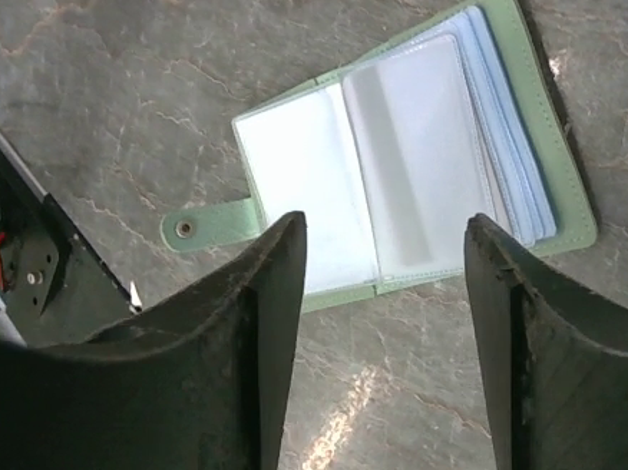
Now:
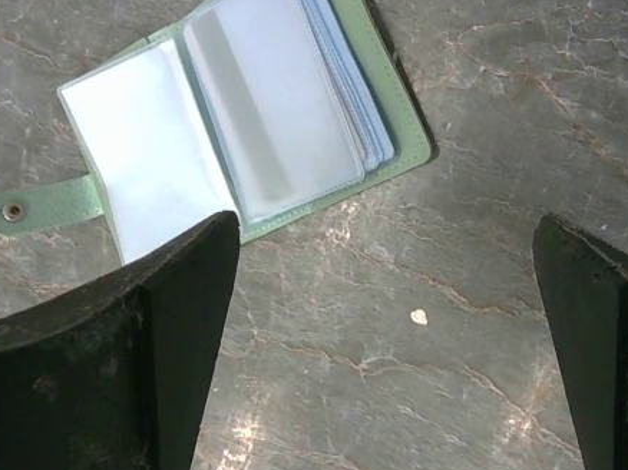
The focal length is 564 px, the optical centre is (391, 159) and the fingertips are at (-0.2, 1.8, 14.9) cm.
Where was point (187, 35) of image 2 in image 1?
[346, 87]
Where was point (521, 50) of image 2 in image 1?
out of view
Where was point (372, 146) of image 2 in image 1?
[529, 222]
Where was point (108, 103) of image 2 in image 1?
[276, 139]
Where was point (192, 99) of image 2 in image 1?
[353, 148]
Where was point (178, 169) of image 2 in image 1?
[335, 212]
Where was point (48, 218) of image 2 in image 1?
[212, 237]
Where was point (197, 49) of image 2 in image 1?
[354, 103]
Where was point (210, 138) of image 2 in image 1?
[364, 188]
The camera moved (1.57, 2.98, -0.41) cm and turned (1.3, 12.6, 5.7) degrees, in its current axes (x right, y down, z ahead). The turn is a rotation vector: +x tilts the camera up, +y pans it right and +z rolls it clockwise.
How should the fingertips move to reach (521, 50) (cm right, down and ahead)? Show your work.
Match in image 1: out of view, so can't triangulate
Estimated depth ≈ 20.6 cm
Right of the camera = (x - centre x) · depth / focal length = (521 - 391) · 20.6 / 564 = 4.7 cm
Down from the camera = (y - centre y) · depth / focal length = (50 - 159) · 20.6 / 564 = -4.0 cm
From the fingertips = (right, down, depth) - fingertips = (4.7, -4.0, 20.6) - (-0.2, 1.8, 14.9) = (4.9, -5.8, 5.7) cm
Between the fingers? no
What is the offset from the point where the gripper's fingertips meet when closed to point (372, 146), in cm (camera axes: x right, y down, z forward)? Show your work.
Match in image 1: (529, 222)
Lens distortion: small
With the camera's turn undone = (529, 222) rotated by (-1.3, -12.6, -5.7) degrees = (409, 225)
Disparity in y = 225 - 146 = 79 px
Pixels from centre = 225 - 159 = 66 px
Depth = (focal length · move down - pixels from centre · move ahead) / disparity = (564 · 2.98 - 66 · (-0.41)) / 79 = (1680.72 - (-27.06)) / 79 = 1707.78 / 79 = 21.6 cm
Right of the camera = (x - centre x) · depth / focal length = (372 - 391) · 21.6 / 564 = -0.7 cm
Down from the camera = (y - centre y) · depth / focal length = (146 - 159) · 21.6 / 564 = -0.5 cm
From the fingertips = (right, down, depth) - fingertips = (-0.7, -0.5, 21.6) - (-0.2, 1.8, 14.9) = (-0.5, -2.3, 6.7) cm
Between the fingers? no
